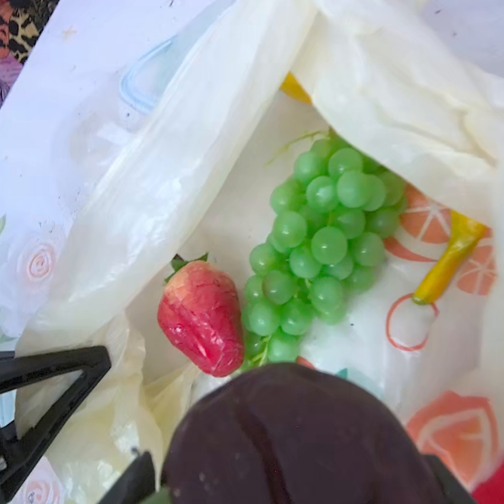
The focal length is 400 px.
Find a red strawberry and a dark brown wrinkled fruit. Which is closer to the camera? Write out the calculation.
Red strawberry: pixel (199, 309), depth ≈ 23.3 cm
Dark brown wrinkled fruit: pixel (306, 494), depth ≈ 7.0 cm
Depths: 7.0 < 23.3
Closer to the camera: dark brown wrinkled fruit
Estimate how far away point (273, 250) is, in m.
0.232
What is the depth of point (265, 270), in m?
0.232
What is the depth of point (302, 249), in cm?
21.6
